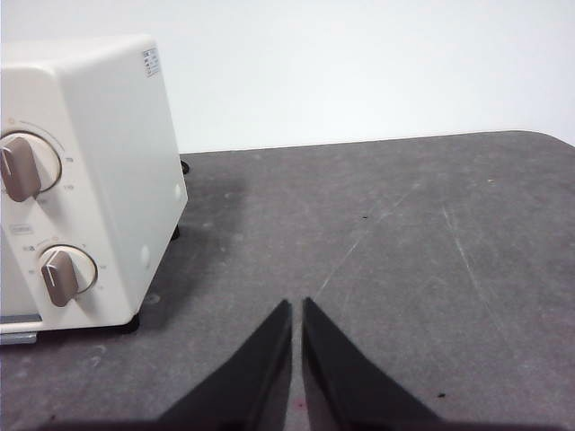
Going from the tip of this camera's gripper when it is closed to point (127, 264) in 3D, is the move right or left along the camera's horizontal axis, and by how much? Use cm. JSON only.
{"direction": "left", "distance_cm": 11.7}

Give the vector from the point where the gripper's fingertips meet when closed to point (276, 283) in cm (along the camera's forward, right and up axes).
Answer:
(24.8, -1.8, -3.4)

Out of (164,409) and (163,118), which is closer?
(164,409)

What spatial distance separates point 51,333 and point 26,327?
40 mm

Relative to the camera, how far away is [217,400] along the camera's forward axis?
0.231 feet

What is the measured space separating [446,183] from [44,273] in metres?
0.473

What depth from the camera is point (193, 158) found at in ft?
2.281

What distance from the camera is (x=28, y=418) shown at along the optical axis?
0.258m

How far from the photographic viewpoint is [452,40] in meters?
0.656

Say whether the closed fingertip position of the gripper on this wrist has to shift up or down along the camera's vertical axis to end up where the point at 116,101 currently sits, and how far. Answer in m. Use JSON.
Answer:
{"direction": "up", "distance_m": 0.107}

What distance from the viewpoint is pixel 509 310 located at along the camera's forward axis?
0.325 meters

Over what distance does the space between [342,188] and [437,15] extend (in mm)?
328

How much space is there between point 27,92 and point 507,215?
0.459m

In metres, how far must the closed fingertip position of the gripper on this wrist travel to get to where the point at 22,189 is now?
0.185

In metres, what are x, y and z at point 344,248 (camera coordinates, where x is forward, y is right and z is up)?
(0.418, 0.052, -0.035)

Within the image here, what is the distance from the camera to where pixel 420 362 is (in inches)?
11.16

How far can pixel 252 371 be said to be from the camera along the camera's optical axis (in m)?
0.080

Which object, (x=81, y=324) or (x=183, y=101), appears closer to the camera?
(x=81, y=324)

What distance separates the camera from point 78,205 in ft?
0.808

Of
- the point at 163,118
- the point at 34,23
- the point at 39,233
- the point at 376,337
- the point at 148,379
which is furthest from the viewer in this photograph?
the point at 34,23

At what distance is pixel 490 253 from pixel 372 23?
42.2 cm

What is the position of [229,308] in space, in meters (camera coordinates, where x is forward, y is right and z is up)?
(0.345, -0.055, -0.080)

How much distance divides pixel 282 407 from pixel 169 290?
0.965ft

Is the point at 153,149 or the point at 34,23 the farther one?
the point at 34,23

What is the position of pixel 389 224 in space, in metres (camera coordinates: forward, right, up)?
(0.458, 0.107, -0.011)

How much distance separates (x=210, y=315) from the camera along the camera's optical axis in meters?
0.337

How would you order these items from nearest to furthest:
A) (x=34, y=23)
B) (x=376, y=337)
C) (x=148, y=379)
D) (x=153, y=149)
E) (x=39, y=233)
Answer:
(x=39, y=233) → (x=148, y=379) → (x=376, y=337) → (x=153, y=149) → (x=34, y=23)
